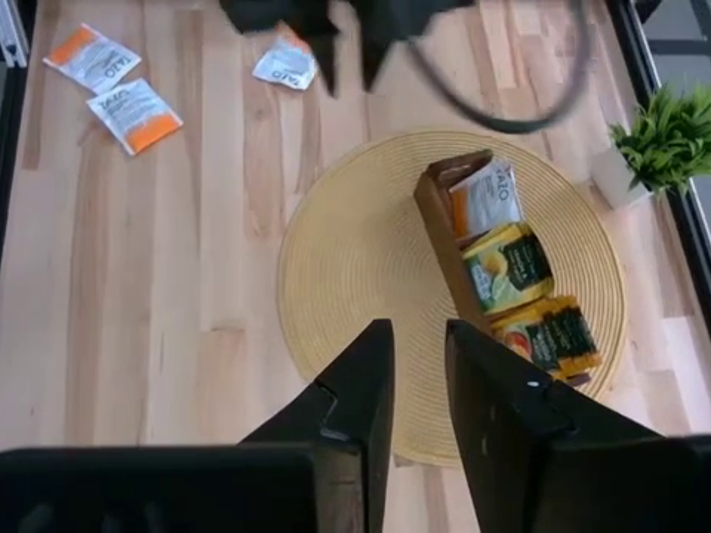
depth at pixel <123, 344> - 46.6 cm.
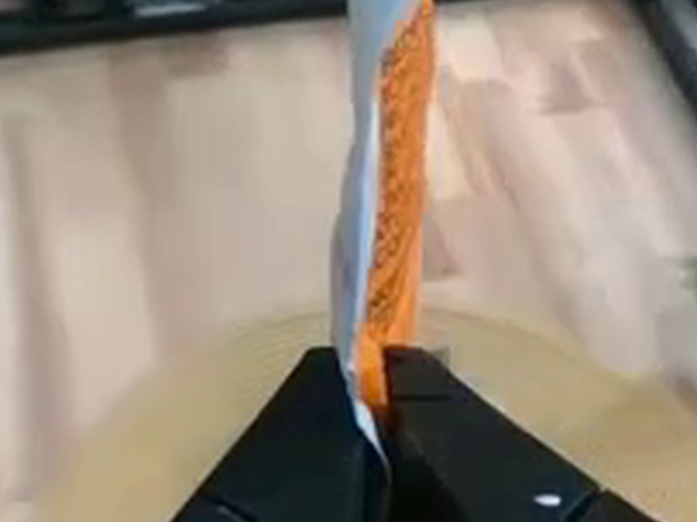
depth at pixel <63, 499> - 52.3 cm.
